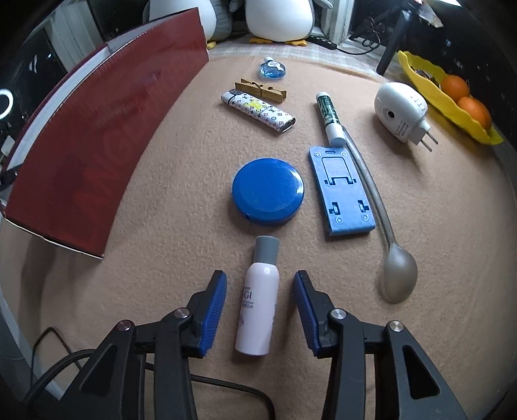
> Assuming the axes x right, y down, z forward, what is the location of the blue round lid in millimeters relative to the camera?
(6, -25, 133)
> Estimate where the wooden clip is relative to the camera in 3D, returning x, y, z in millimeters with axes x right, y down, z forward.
(-8, -147, 180)
